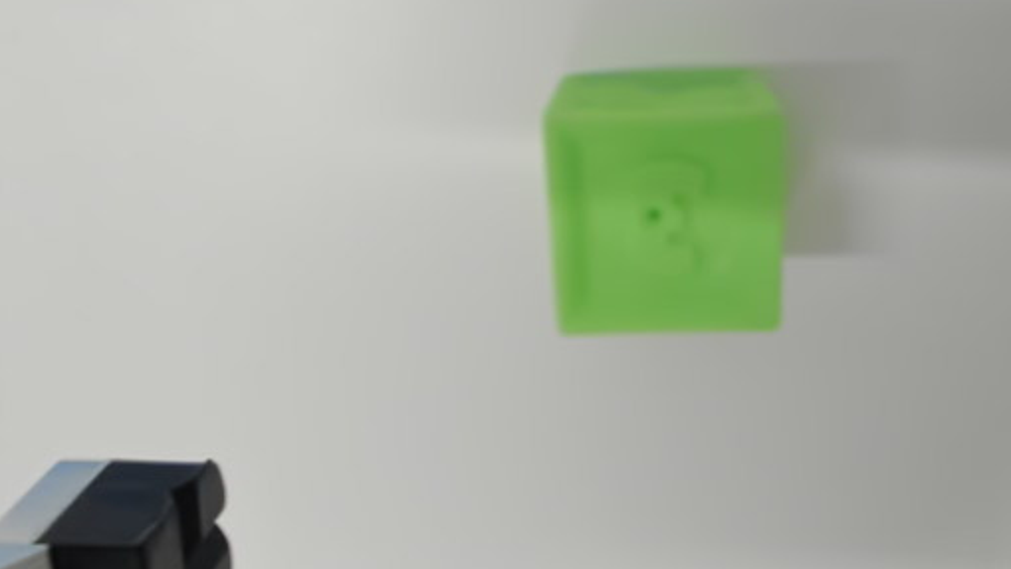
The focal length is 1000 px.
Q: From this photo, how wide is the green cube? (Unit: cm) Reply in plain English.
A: That'd be about 5.3 centimeters.
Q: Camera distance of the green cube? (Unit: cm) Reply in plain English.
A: It's roughly 22.5 centimeters from the lens.
